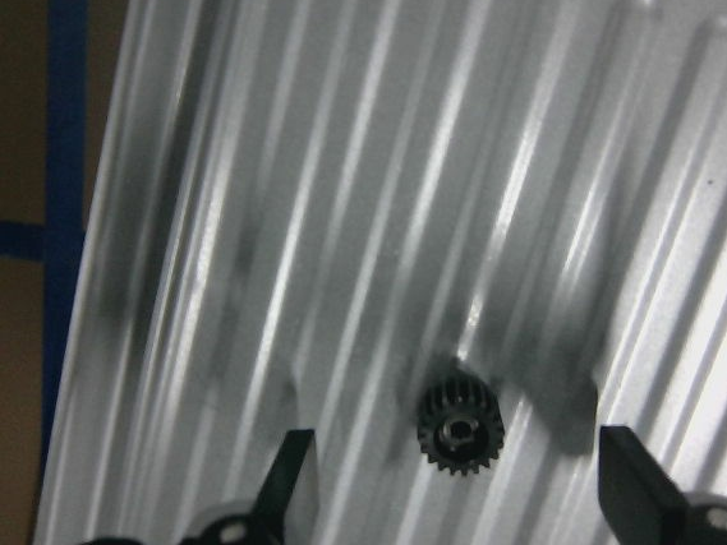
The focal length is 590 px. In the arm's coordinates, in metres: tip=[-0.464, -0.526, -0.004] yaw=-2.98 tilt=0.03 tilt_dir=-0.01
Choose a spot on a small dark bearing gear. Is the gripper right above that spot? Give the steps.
Small dark bearing gear: pixel (461, 430)
Going straight down, the gripper lands at: (455, 452)
Gap right in the image ~ 0.001 m
Gap up in the image ~ 0.011 m
Image right, in the arm's axes = (cos(yaw), sin(yaw)) = (cos(-2.98), sin(-2.98)) = (-0.987, -0.161)
Image up, in the arm's axes = (-sin(yaw), cos(yaw)) = (0.161, -0.987)
Move = gap right * image right + gap up * image up = 0.001 * (-0.987, -0.161) + 0.011 * (0.161, -0.987) = (0.001, -0.011) m
New position = tip + move = (-0.464, -0.526) + (0.001, -0.011) = (-0.463, -0.537) m
Length of the move = sqrt(0.001**2 + (-0.011)**2) = 0.011 m
Lined up (within 0.02 m)? 0.011 < 0.02, so yes
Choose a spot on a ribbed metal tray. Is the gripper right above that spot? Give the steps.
Ribbed metal tray: pixel (520, 155)
Going straight down, the gripper lands at: (455, 452)
Gap right in the image ~ 0.017 m
Gap up in the image ~ 0.078 m
Image right, in the arm's axes = (cos(yaw), sin(yaw)) = (cos(-2.98), sin(-2.98)) = (-0.987, -0.161)
Image up, in the arm's axes = (-sin(yaw), cos(yaw)) = (0.161, -0.987)
Move = gap right * image right + gap up * image up = 0.017 * (-0.987, -0.161) + 0.078 * (0.161, -0.987) = (-0.004, -0.080) m
New position = tip + move = (-0.464, -0.526) + (-0.004, -0.080) = (-0.468, -0.606) m
Length of the move = sqrt((-0.004)**2 + (-0.080)**2) = 0.080 m
Lined up (within 0.02 m)? 0.080 >= 0.02, so no
